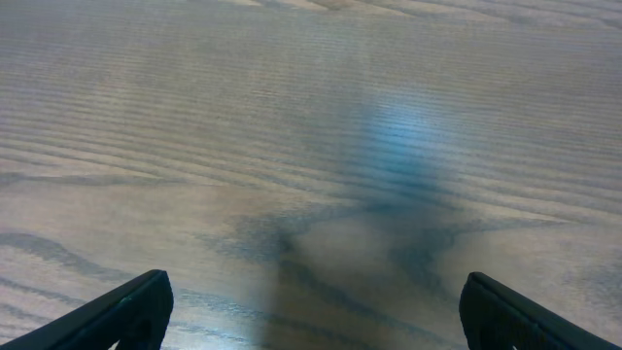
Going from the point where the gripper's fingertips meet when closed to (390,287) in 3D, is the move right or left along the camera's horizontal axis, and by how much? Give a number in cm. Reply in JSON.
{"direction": "right", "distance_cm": 4.6}

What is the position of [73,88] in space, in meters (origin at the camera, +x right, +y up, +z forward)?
(-0.201, 0.073, 0.262)

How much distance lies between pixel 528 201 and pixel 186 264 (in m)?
0.222

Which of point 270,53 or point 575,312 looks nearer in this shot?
point 575,312

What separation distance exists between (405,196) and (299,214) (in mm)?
71

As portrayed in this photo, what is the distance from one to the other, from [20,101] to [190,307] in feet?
0.760

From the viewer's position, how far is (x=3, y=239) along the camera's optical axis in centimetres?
20.8

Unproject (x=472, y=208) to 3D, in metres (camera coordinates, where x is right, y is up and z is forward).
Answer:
(0.104, -0.021, 0.203)

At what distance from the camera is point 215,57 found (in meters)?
0.270

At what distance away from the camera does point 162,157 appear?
23.0cm

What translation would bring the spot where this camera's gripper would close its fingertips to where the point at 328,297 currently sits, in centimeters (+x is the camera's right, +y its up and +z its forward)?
(1.0, -3.7, 8.8)

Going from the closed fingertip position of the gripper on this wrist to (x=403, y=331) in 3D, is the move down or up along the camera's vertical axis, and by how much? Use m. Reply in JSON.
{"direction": "down", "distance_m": 0.052}

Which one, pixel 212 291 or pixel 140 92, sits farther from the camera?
pixel 140 92

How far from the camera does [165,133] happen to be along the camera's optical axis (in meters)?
0.238

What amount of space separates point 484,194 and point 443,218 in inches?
1.32

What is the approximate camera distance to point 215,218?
208 millimetres

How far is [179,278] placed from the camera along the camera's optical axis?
192 mm

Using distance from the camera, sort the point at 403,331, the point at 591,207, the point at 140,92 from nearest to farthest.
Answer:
1. the point at 403,331
2. the point at 591,207
3. the point at 140,92

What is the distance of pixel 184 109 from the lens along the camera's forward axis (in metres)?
0.248

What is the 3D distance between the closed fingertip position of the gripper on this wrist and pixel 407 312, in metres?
0.109

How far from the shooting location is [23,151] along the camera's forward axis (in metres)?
0.237

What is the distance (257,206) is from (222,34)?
17.0 cm

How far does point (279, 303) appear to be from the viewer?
183mm

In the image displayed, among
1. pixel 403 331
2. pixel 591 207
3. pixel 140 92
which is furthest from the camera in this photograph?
pixel 140 92

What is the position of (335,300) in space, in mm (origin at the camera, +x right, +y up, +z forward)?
(13, -72, 183)

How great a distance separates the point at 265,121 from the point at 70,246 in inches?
6.09

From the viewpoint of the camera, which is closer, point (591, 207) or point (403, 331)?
point (403, 331)
